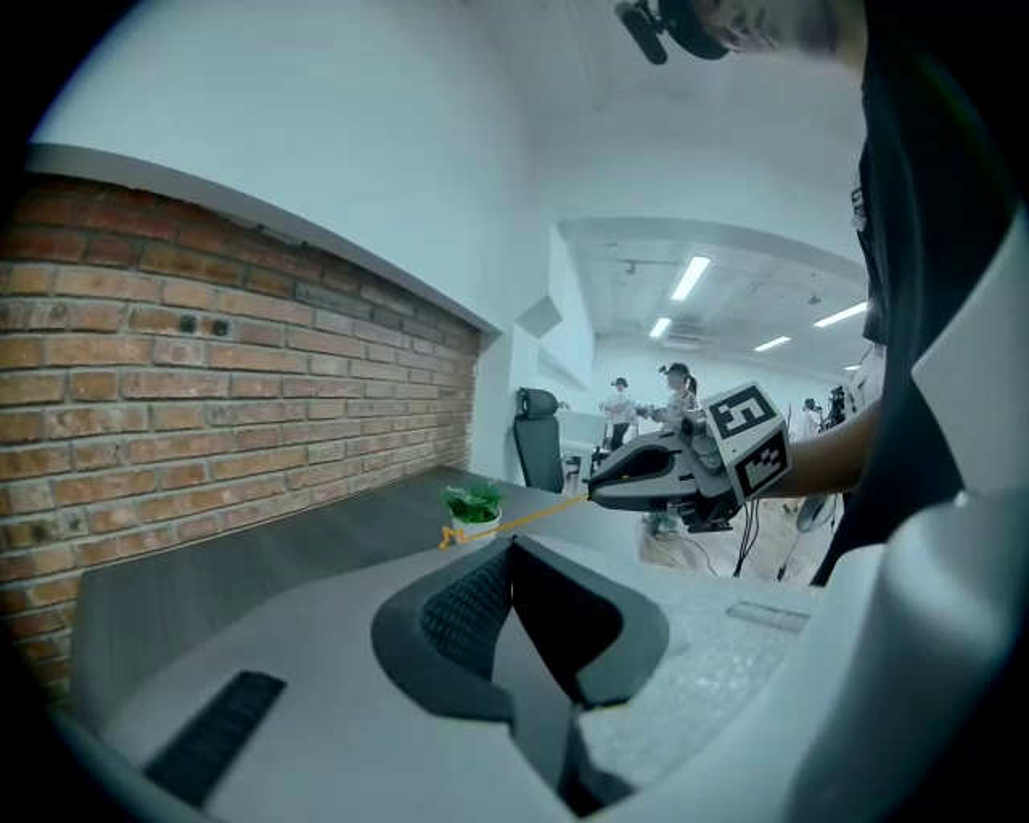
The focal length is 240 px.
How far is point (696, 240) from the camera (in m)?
1.059
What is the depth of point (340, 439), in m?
0.610
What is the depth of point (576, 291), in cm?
314.1
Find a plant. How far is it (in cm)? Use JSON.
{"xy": [476, 503], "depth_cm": 45.3}
